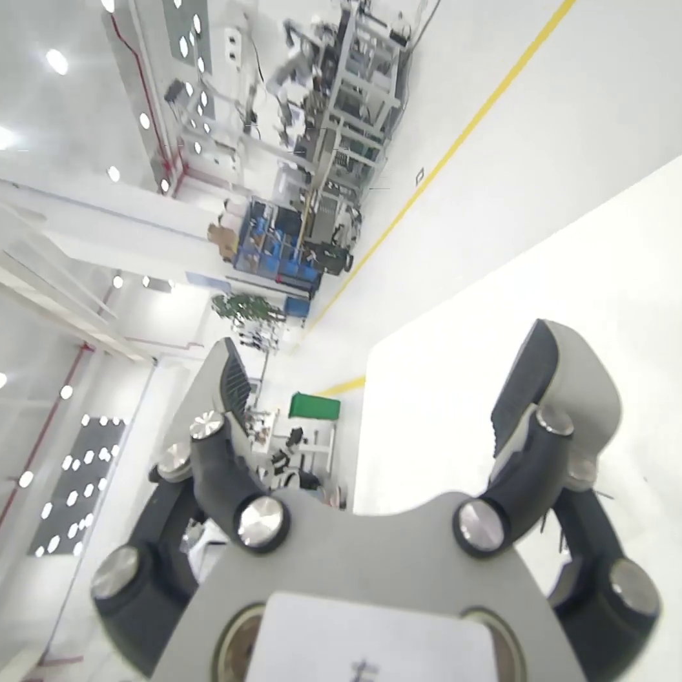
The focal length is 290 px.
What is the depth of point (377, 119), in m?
3.506
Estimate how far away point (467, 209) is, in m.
1.729
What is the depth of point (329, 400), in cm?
293.2
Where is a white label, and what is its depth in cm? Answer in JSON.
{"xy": [362, 639], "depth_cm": 4.2}
